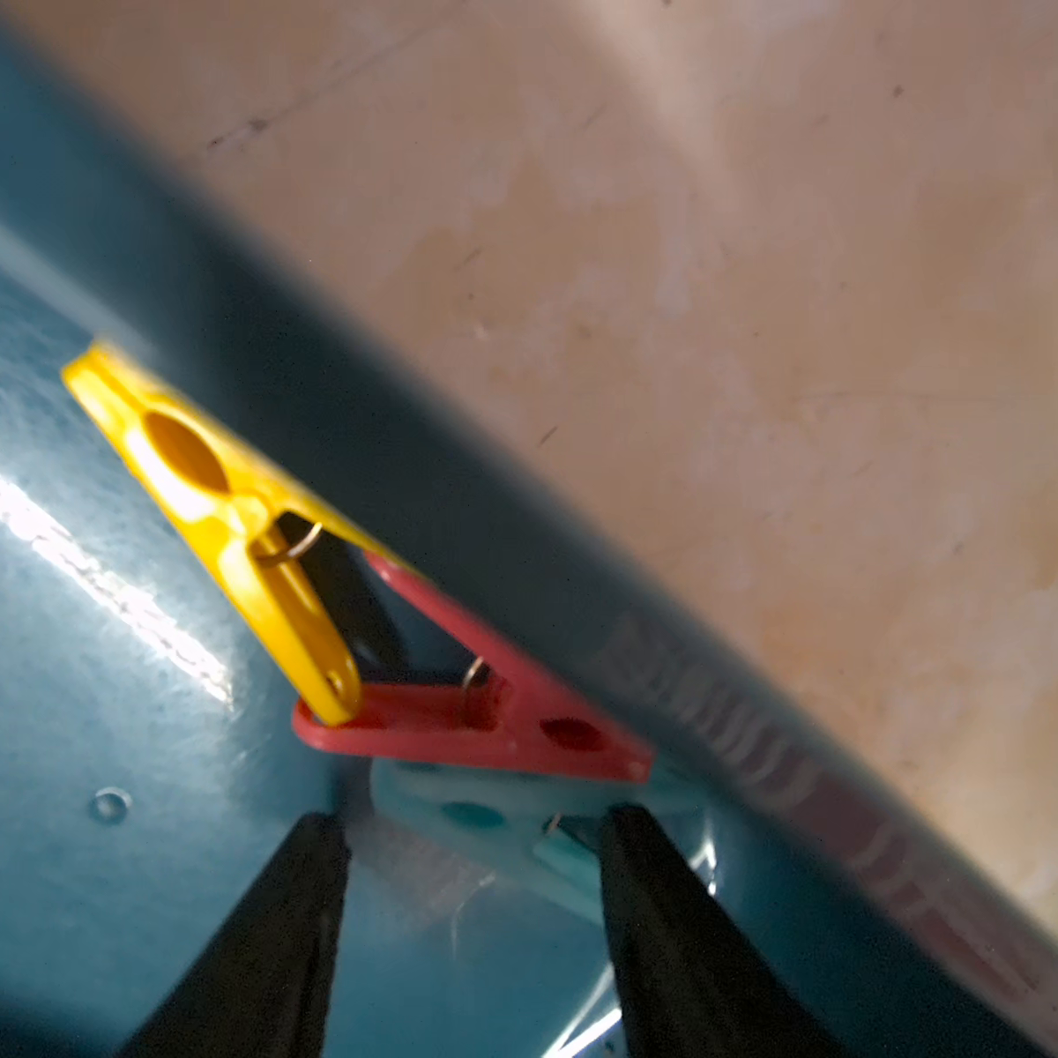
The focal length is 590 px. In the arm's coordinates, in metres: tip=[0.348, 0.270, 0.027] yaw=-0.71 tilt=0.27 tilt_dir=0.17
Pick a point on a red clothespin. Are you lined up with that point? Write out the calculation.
Red clothespin: pixel (484, 723)
Where the gripper would land: (460, 832)
Error right in the picture ≈ 0.002 m
Error up in the picture ≈ 0.022 m
Picture right, in the arm's axes = (cos(yaw), sin(yaw)) = (cos(-0.71), sin(-0.71)) = (0.758, -0.652)
Picture up, in the arm's axes = (-sin(yaw), cos(yaw)) = (0.652, 0.758)
Move = error right × picture right + error up × picture up = 0.002 × (0.758, -0.652) + 0.022 × (0.652, 0.758) = (0.016, 0.015) m
Goal = tip + move = (0.348, 0.270) + (0.016, 0.015) = (0.364, 0.285) m
Length of the move = √(0.016² + 0.015²) = 0.022 m
Lined up (within 0.02 m)? 0.022 ≥ 0.02, so no
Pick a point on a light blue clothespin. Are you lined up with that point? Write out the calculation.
Light blue clothespin: pixel (466, 816)
Where the gripper would land: (460, 832)
Error right in the picture ≈ 0.001 m
Error up in the picture ≈ 0.002 m
Picture right, in the arm's axes = (cos(yaw), sin(yaw)) = (cos(-0.71), sin(-0.71)) = (0.758, -0.652)
Picture up, in the arm's axes = (-sin(yaw), cos(yaw)) = (0.652, 0.758)
Move = error right × picture right + error up × picture up = 0.001 × (0.758, -0.652) + 0.002 × (0.652, 0.758) = (0.002, 0.001) m
Goal = tip + move = (0.348, 0.270) + (0.002, 0.001) = (0.350, 0.271) m
Length of the move = √(0.002² + 0.001²) = 0.002 m
Lined up (within 0.02 m)? 0.002 < 0.02, so yes
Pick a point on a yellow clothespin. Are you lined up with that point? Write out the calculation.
Yellow clothespin: pixel (208, 495)
Where the gripper would land: (460, 832)
Error right in the picture ≈ -0.034 m
Error up in the picture ≈ 0.056 m
Picture right, in the arm's axes = (cos(yaw), sin(yaw)) = (cos(-0.71), sin(-0.71)) = (0.758, -0.652)
Picture up, in the arm's axes = (-sin(yaw), cos(yaw)) = (0.652, 0.758)
Move = error right × picture right + error up × picture up = -0.034 × (0.758, -0.652) + 0.056 × (0.652, 0.758) = (0.011, 0.065) m
Goal = tip + move = (0.348, 0.270) + (0.011, 0.065) = (0.359, 0.335) m
Length of the move = √(0.011² + 0.065²) = 0.066 m
Lined up (within 0.02 m)? 0.066 ≥ 0.02, so no
